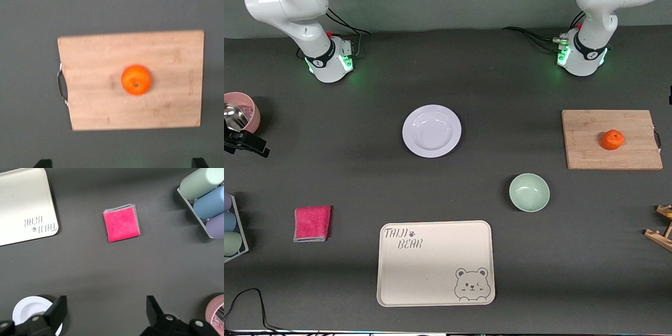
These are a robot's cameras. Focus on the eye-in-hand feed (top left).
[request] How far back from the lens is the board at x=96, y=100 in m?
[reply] Roughly 0.59 m
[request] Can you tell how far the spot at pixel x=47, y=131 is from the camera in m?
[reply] Roughly 0.65 m
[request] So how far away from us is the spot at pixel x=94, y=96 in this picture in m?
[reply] Roughly 0.59 m
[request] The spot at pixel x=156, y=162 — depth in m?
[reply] Roughly 0.64 m
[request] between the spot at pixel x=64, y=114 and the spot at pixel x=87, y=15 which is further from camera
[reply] The spot at pixel x=64, y=114
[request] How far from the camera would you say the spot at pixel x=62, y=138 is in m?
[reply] Roughly 0.66 m
